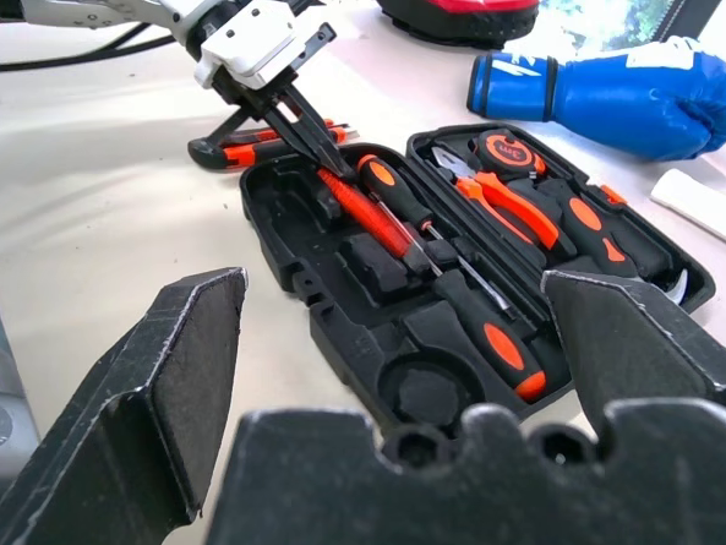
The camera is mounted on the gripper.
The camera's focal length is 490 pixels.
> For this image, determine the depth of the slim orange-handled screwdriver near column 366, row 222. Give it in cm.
32.1cm
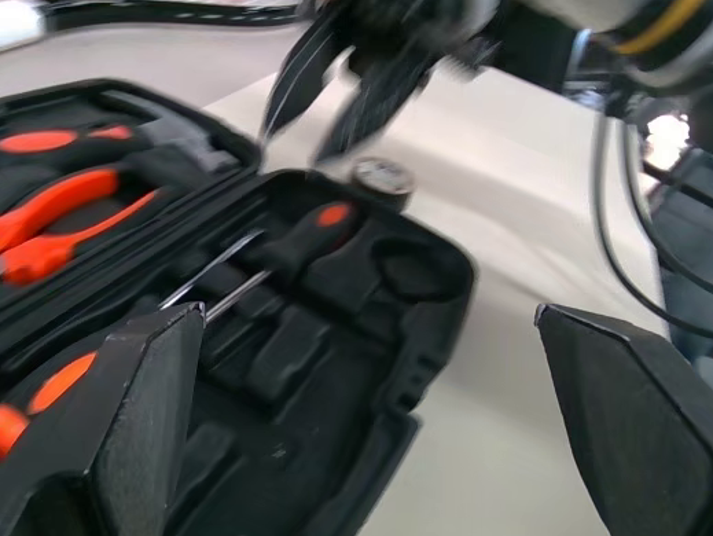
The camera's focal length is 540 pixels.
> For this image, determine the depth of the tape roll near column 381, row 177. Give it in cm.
35.4cm
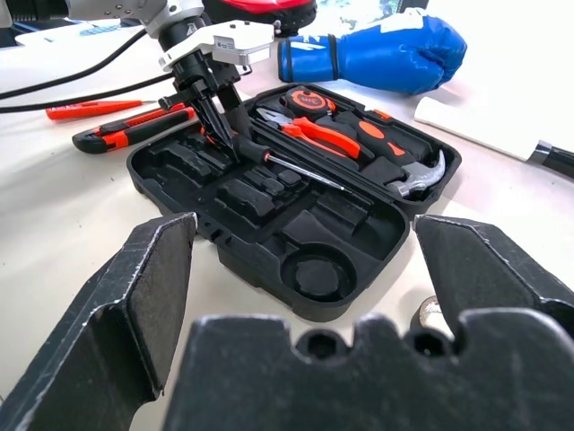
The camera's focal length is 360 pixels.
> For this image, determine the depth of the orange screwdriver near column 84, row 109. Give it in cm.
38.0cm
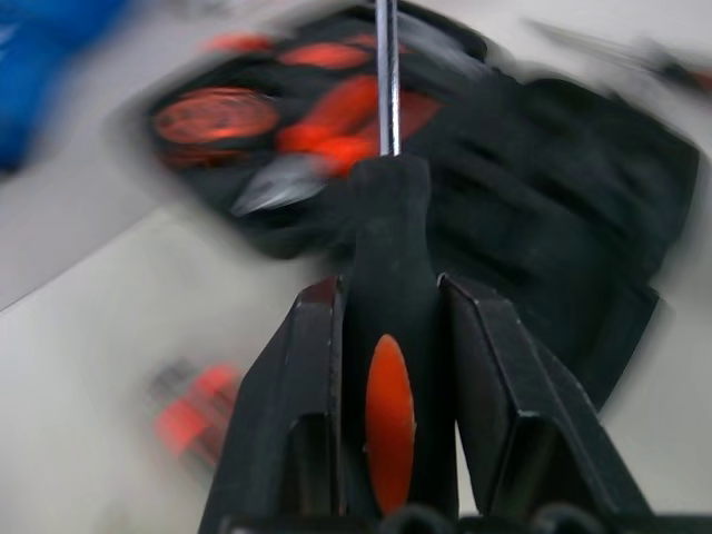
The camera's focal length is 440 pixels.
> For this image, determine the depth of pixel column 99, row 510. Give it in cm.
14.6cm
